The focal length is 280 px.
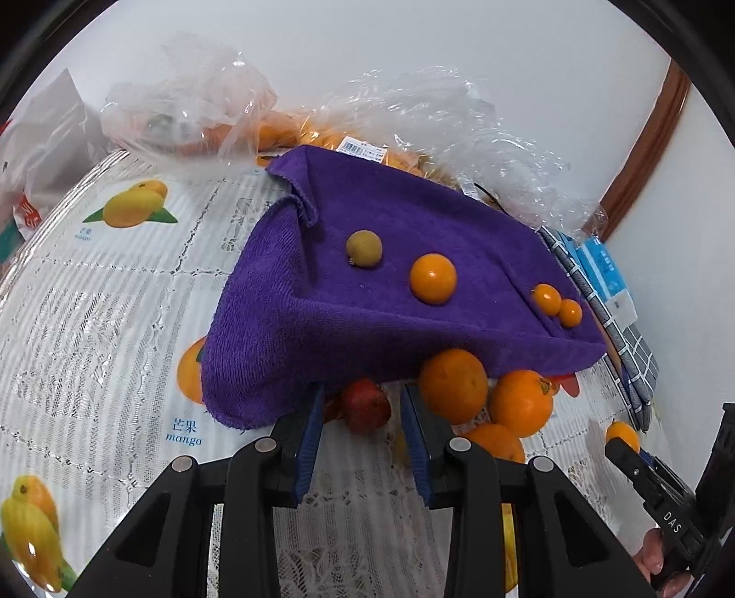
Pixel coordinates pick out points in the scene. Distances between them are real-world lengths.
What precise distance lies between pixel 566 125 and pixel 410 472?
0.64 metres

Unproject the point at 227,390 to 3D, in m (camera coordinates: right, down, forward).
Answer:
(-0.055, 0.029, 0.103)

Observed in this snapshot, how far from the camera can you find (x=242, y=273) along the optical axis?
124 mm

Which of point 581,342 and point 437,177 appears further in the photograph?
point 437,177

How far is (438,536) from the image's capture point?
103 mm

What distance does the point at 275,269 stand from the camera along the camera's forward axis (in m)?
0.12

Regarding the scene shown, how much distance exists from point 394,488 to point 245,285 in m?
0.12

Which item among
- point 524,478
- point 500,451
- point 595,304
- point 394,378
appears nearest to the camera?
point 524,478

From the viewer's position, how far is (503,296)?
24.5cm

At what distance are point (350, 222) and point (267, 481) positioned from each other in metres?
0.21

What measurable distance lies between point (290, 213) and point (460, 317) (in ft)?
0.45

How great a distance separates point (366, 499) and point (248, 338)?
3.43 inches

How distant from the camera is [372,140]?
1.027 ft

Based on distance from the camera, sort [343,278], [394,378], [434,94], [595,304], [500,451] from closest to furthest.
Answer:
[500,451] < [394,378] < [343,278] < [595,304] < [434,94]

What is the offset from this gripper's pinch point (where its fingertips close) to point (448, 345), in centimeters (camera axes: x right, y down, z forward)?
(4.5, -2.2, 1.1)

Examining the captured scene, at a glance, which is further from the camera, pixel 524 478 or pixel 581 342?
pixel 581 342

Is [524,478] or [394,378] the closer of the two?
[524,478]

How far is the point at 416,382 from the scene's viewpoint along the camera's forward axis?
153 millimetres

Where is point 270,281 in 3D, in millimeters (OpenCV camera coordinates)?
(-39, -16, 115)

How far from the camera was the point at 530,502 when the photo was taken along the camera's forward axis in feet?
0.18

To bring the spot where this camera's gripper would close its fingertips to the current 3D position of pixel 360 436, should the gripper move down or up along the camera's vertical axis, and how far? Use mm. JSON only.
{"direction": "down", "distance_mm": 21}

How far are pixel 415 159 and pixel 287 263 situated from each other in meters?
0.29

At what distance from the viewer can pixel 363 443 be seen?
12.5 cm

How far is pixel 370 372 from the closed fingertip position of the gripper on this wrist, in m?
0.01

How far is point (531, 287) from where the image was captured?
0.925 ft

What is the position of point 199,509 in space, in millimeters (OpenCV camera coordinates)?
(-45, 52, 55)

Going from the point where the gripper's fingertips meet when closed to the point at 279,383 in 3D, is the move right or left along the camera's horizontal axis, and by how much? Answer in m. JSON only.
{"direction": "left", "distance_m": 0.035}
